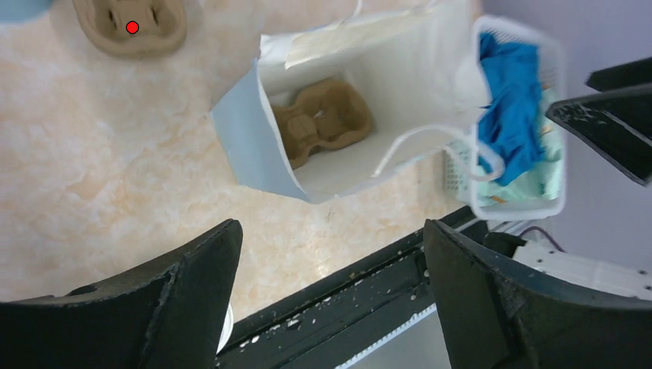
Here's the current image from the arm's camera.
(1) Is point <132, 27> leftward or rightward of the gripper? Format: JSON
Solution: {"value": "left"}
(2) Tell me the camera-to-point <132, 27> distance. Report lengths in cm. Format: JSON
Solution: {"value_cm": 39.4}
